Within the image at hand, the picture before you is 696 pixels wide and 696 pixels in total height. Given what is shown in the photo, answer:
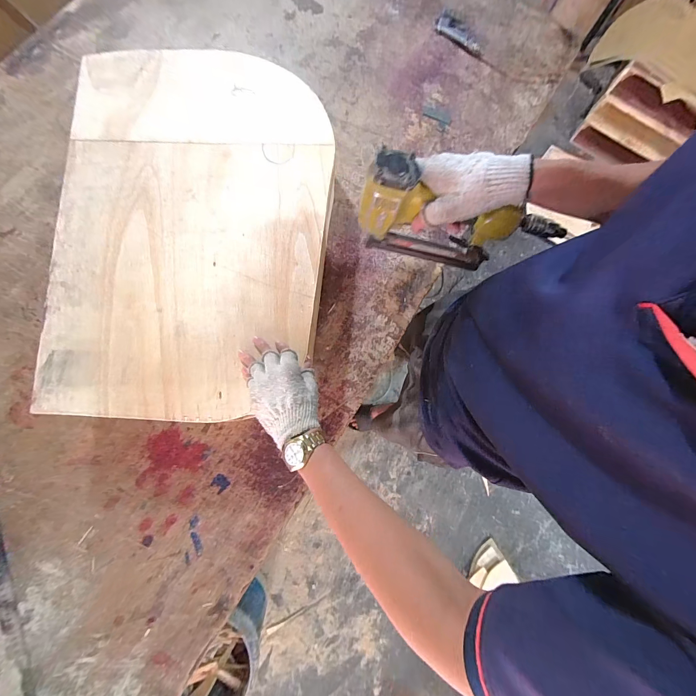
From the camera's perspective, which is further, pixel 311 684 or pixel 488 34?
pixel 311 684

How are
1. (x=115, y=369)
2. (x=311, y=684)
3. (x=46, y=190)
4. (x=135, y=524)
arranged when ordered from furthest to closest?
(x=311, y=684) > (x=46, y=190) > (x=135, y=524) > (x=115, y=369)

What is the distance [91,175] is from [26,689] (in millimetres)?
806

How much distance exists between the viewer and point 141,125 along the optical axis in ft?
1.840

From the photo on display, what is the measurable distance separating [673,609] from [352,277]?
1.946 ft

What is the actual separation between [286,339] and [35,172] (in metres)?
0.670

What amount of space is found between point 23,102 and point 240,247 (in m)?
0.656

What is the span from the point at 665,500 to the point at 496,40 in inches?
41.25

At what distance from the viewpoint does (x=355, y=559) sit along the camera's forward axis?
312 millimetres

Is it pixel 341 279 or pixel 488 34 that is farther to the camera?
pixel 488 34

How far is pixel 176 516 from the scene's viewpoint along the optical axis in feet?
1.782

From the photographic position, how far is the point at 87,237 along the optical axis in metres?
0.515

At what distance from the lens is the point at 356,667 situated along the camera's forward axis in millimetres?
1100

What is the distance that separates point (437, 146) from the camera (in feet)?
2.356

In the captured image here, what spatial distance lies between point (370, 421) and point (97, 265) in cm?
100.6

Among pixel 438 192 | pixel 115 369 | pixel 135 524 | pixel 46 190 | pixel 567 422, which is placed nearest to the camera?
pixel 567 422

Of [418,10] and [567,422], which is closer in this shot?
[567,422]

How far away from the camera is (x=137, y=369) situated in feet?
1.570

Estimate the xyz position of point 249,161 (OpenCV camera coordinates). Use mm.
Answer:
(-177, -337, 573)

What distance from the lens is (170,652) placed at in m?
0.498

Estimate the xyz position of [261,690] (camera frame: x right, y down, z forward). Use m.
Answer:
(-0.282, 1.121, 1.037)

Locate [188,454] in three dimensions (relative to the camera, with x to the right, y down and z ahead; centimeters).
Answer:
(-28.5, 19.0, 56.8)

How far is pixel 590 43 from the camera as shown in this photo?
1.468 metres
